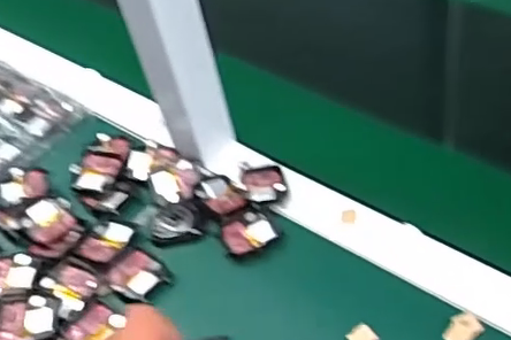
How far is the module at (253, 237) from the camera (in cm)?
51.2
